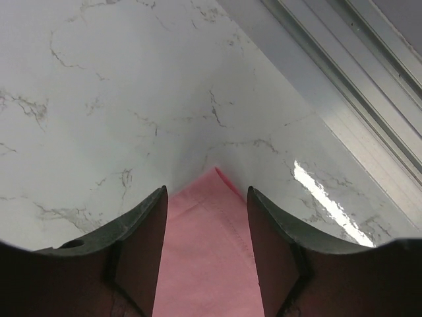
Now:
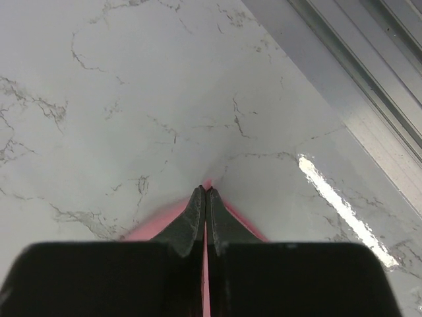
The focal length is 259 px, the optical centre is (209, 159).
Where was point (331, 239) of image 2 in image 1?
[308, 220]
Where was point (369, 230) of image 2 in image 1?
[341, 209]
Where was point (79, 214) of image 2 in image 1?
[64, 211]
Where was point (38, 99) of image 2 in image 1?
[18, 98]
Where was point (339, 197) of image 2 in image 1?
[313, 180]
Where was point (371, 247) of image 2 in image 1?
[344, 225]
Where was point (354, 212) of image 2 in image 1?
[327, 193]
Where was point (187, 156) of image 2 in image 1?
[168, 147]
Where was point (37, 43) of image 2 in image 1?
[15, 42]
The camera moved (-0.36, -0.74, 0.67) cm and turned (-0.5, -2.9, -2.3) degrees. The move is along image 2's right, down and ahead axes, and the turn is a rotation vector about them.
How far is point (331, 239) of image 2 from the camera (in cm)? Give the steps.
Same point in image 1: (308, 220)
Lens distortion: small
Without the rotation = (308, 220) rotated by (0.5, 2.9, 2.3) degrees = (321, 223)
Parallax in y = 223 − 239 = -16 px
Pixels from centre = 223 − 159 = 64 px
Depth = (focal length × move down − pixels from centre × move ahead) / parallax = (259 × (-0.74) − 64 × 0.67) / (-16) = (-191.66 − 42.88) / (-16) = -234.54 / (-16) = 14.7 cm
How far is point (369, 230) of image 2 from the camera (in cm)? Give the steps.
Same point in image 1: (341, 209)
Lens distortion: small
Without the rotation = (341, 209) rotated by (0.5, 2.9, 2.3) degrees = (356, 214)
Parallax in y = 214 − 230 = -16 px
Pixels from centre = 214 − 159 = 55 px
Depth = (focal length × move down − pixels from centre × move ahead) / parallax = (259 × (-0.74) − 55 × 0.67) / (-16) = (-191.66 − 36.85) / (-16) = -228.51 / (-16) = 14.3 cm
